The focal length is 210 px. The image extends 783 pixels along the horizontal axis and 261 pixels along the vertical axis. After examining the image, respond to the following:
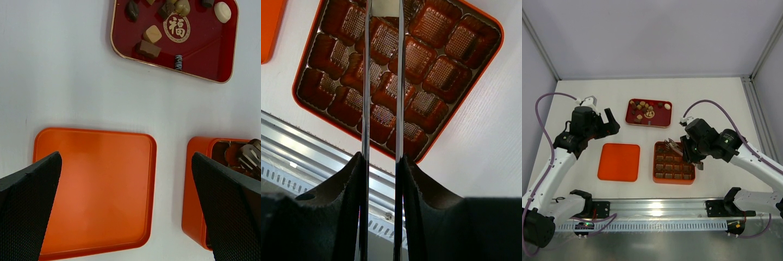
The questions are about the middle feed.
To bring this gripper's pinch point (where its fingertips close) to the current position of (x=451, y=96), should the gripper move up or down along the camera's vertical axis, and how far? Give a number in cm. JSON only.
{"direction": "up", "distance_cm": 5.7}

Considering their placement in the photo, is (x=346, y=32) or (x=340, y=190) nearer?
(x=340, y=190)

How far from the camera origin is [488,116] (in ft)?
0.934

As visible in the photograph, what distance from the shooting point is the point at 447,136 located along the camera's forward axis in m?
0.304

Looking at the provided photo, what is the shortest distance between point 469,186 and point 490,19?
0.752 feet

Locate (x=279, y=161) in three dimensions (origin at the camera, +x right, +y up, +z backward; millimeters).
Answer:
(-197, -54, -368)

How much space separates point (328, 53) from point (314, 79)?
3.8 centimetres

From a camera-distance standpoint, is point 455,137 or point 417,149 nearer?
point 417,149

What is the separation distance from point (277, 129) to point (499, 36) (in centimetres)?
33.8

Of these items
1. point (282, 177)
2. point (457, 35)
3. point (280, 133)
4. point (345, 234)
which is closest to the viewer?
point (345, 234)

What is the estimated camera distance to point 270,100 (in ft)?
1.083

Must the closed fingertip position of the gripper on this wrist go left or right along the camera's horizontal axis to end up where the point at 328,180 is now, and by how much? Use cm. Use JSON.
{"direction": "left", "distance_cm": 2.1}

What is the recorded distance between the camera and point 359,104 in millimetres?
294

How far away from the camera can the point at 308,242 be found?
41 millimetres

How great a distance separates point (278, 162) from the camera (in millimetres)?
370

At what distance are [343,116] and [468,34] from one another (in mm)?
179

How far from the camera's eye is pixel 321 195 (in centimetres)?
7.4

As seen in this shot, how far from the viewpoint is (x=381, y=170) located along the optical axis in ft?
1.129

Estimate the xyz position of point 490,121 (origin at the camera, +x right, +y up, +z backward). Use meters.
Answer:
(0.132, 0.011, -0.287)

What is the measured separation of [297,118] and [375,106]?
0.443 feet

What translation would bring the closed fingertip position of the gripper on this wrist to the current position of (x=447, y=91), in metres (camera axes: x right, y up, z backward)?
(0.077, 0.067, -0.119)

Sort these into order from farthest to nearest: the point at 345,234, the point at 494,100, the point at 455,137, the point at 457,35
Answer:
1. the point at 455,137
2. the point at 494,100
3. the point at 457,35
4. the point at 345,234

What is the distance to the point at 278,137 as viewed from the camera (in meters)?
0.352

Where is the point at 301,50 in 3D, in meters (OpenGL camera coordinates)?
(-0.126, 0.112, -0.293)

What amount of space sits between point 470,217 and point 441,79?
256mm

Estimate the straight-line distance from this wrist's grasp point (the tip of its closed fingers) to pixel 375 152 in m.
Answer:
0.186

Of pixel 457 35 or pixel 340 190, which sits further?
pixel 457 35
